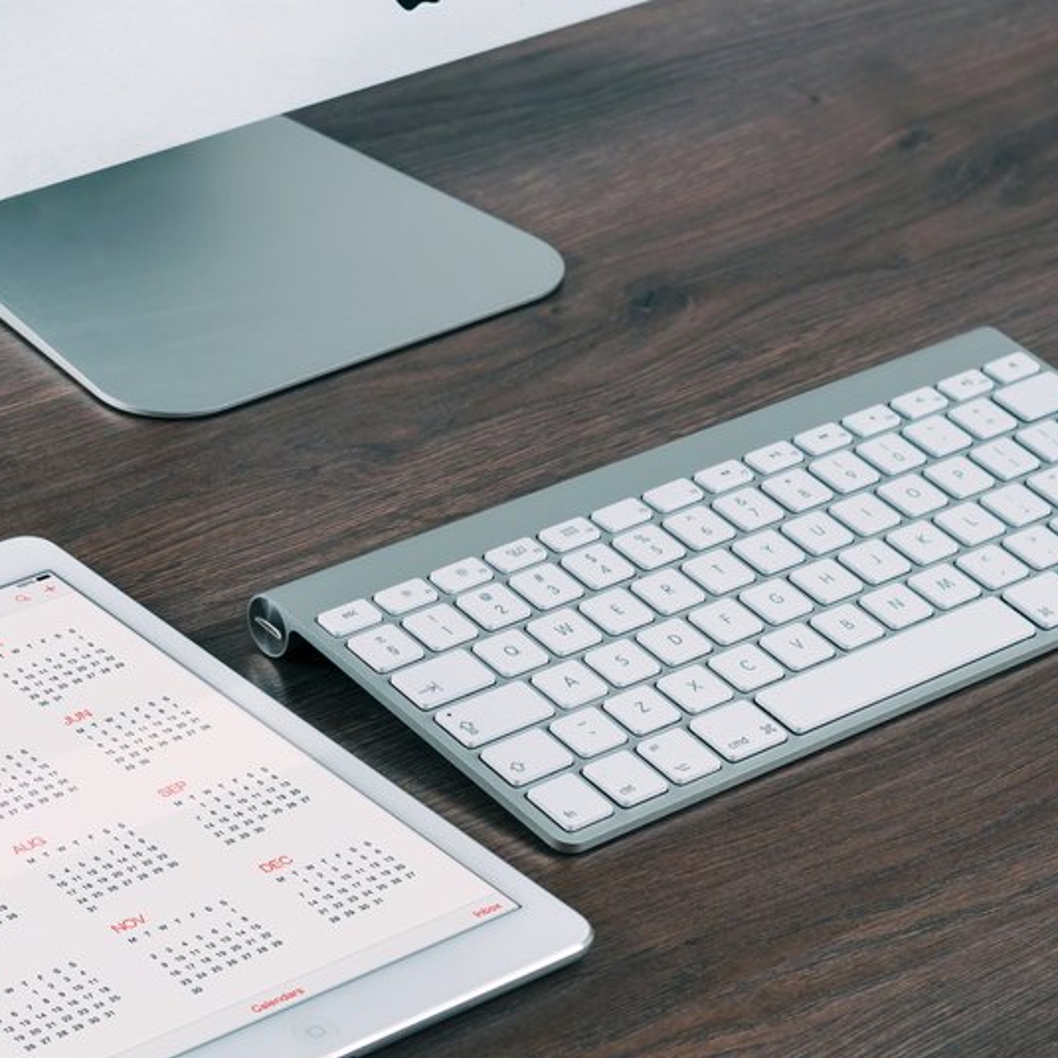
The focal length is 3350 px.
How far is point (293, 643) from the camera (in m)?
0.97
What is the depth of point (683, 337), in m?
1.13
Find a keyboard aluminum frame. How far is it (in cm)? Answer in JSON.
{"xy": [677, 463], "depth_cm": 103.6}
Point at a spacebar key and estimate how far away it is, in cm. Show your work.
Location: (894, 665)
Opposite edges: (772, 712), (1023, 617)
Size in pixels = √((1023 - 772)² + (712 - 617)²) = 268 px
True size ≈ 7.7 cm
Depth = focal length × true size / size in pixels = 3350 × 7.7 / 268 = 96.2 cm
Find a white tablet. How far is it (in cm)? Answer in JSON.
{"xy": [52, 841], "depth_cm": 88.8}
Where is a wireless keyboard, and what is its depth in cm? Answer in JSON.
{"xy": [772, 582], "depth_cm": 97.9}
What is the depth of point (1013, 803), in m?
0.92
